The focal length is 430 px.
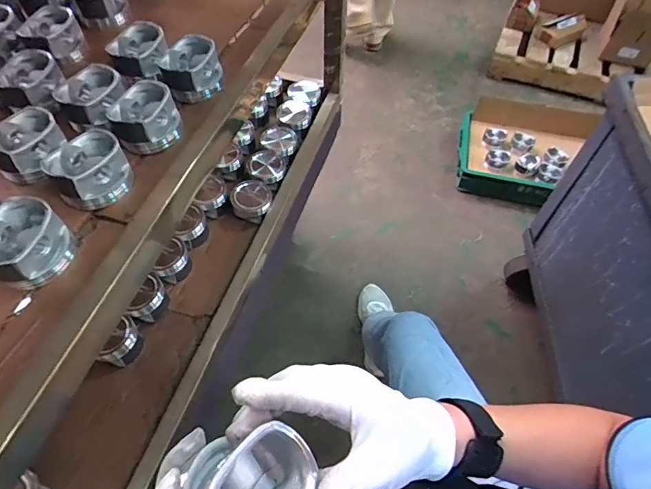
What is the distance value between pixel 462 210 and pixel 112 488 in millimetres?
1329

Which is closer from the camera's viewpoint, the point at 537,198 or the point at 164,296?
the point at 164,296

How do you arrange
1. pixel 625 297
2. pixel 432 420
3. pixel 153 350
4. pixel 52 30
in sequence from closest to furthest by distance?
pixel 432 420
pixel 52 30
pixel 153 350
pixel 625 297

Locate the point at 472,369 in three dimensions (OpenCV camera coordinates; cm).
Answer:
(43.9, 37.3, 128.1)

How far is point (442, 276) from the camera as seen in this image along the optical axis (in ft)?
4.540

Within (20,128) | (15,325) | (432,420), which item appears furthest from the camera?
(20,128)

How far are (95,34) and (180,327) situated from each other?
47.8 centimetres

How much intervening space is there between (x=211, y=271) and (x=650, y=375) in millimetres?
748

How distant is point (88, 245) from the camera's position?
429 mm

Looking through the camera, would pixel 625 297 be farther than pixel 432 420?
Yes

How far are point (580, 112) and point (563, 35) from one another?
27.3cm

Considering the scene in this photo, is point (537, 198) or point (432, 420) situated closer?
point (432, 420)

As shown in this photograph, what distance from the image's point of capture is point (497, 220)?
1.544m

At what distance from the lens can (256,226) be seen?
80.2 cm

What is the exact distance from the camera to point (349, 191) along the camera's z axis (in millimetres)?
1472

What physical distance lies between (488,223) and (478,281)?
286 millimetres

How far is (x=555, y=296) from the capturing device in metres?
0.980

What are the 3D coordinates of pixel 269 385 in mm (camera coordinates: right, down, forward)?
(-35, 88, 268)

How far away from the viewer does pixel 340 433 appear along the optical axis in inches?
11.30

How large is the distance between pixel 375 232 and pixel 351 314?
32.4cm

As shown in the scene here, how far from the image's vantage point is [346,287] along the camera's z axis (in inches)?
50.99

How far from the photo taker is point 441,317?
1.324 m

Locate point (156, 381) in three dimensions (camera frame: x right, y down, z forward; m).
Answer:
(-0.256, 0.208, 0.649)
